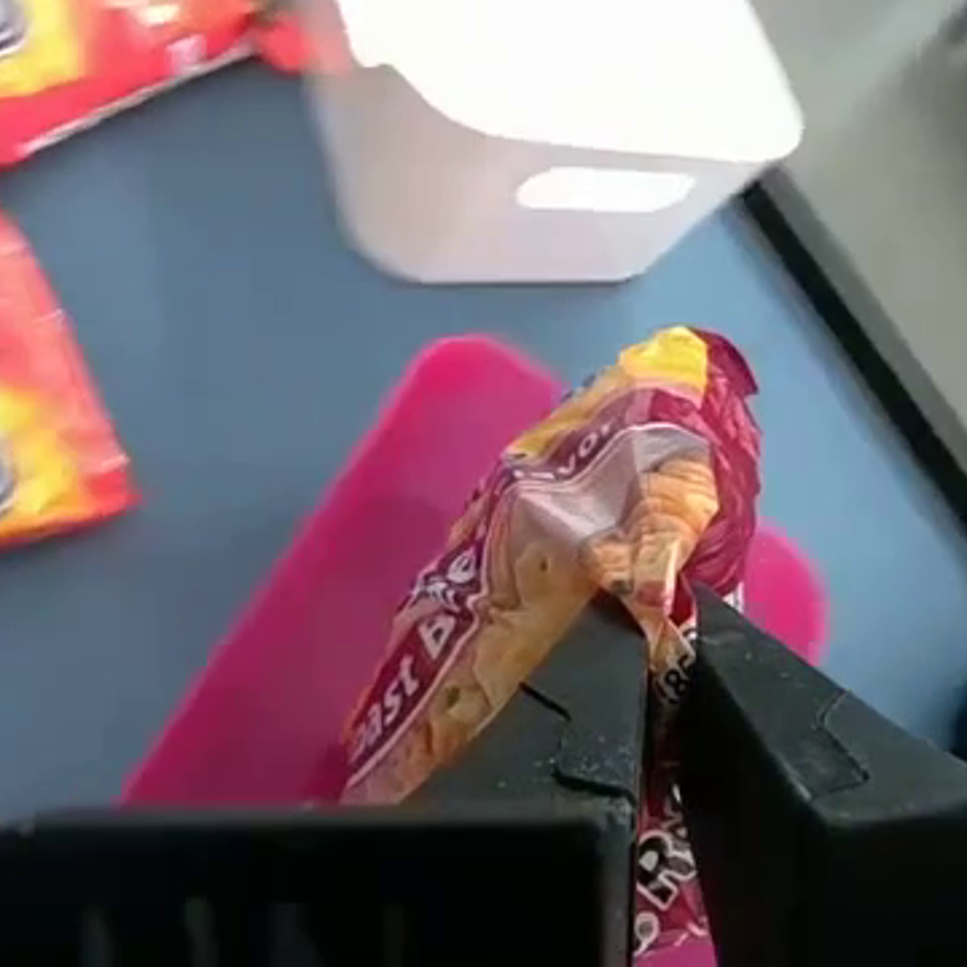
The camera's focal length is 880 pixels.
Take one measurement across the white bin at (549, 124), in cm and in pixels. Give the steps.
Real size ≈ 15.4 cm
Edge pixels: (323, 141), (796, 141)
Apparent size = 796 − 323 = 473 px
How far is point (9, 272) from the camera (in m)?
0.21
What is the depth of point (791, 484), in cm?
34.1
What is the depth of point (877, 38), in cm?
237.2
